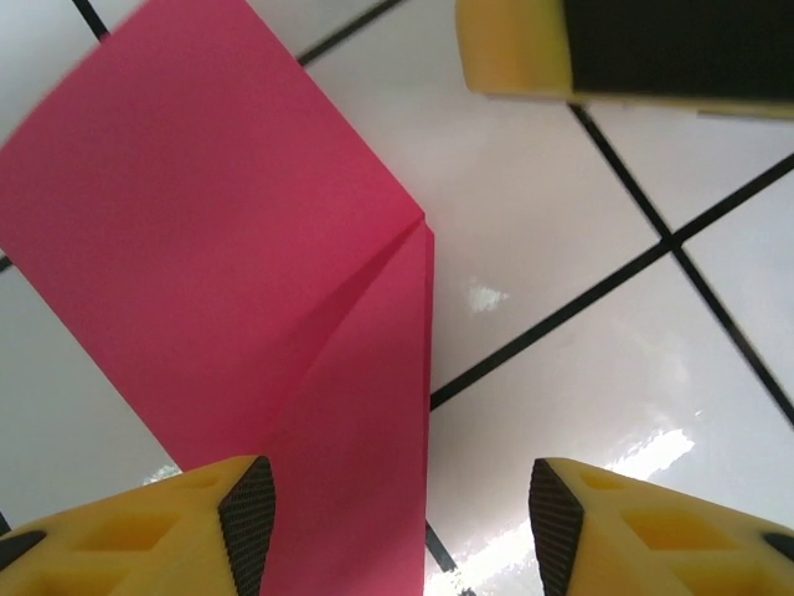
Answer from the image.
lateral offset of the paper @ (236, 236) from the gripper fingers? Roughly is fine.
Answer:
Left by 0.05 m
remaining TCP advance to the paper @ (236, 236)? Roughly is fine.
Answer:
0.06 m
